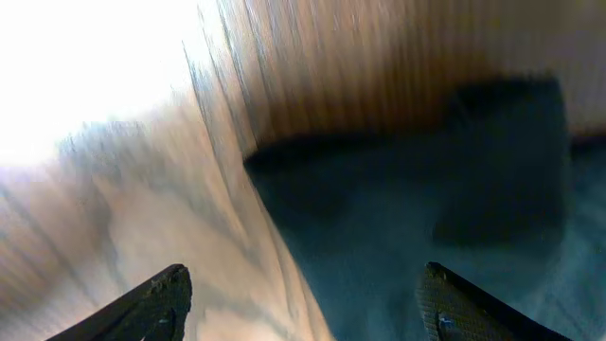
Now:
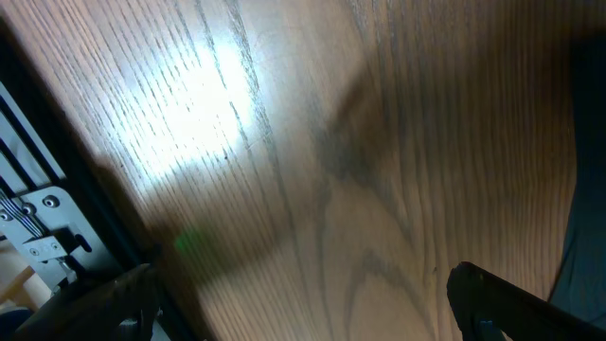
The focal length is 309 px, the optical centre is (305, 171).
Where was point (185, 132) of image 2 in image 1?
out of view
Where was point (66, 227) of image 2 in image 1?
out of view
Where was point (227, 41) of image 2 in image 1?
out of view
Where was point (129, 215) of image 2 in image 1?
out of view
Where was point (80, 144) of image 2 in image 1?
out of view
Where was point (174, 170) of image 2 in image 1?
out of view
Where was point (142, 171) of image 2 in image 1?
out of view
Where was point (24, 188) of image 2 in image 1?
out of view
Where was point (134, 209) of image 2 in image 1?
out of view
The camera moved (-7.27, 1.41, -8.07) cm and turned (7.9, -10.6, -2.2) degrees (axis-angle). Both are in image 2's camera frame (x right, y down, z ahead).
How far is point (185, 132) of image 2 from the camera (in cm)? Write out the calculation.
Same point in image 1: out of view, so can't triangulate
Depth ≈ 20.3 cm
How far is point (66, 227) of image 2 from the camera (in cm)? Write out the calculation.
Same point in image 1: out of view, so can't triangulate
Depth ≈ 20.8 cm
